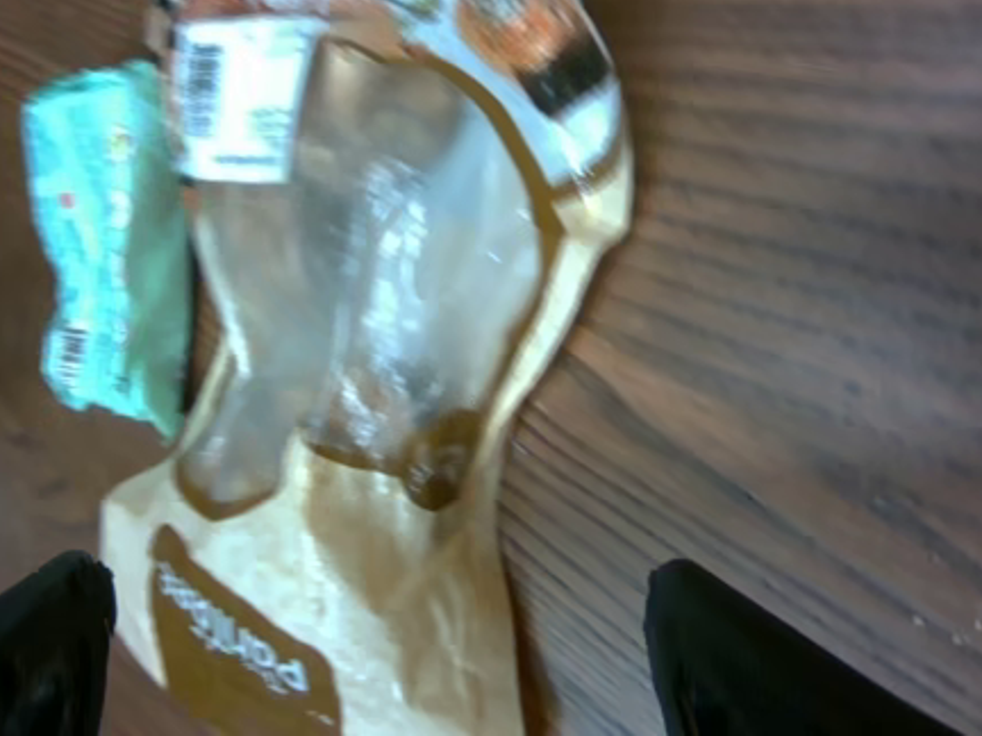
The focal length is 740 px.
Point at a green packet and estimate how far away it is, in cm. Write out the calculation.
Position in the image: (101, 178)
Edge pixels: (96, 72), (123, 414)
Apparent size = √((123 - 96)² + (414 - 72)²) = 343 px
True size ≈ 10.9 cm
Distance from the camera = focal length · true size / apparent size = 740 · 10.9 / 343 = 23.5 cm
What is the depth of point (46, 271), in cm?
31.9
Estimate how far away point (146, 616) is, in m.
0.21
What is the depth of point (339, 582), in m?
0.16
